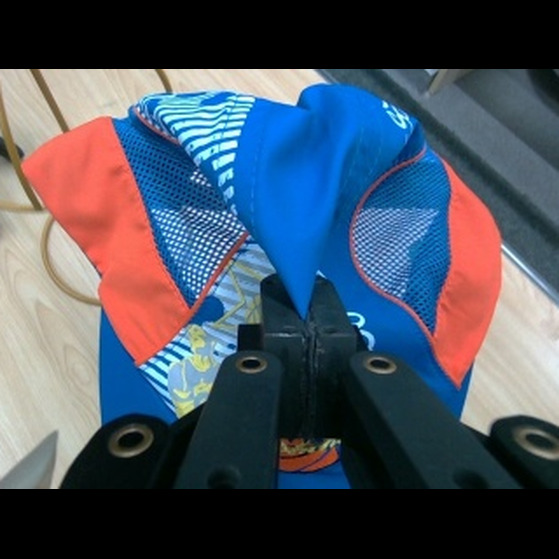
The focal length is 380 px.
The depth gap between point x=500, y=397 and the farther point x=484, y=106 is 42.9 inches.
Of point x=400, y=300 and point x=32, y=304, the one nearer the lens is point x=400, y=300.
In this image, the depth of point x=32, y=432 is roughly 12.9 inches.
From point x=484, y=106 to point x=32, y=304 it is 66.2 inches.
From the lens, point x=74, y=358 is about 14.0 inches away.
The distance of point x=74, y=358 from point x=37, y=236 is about 5.8 inches.
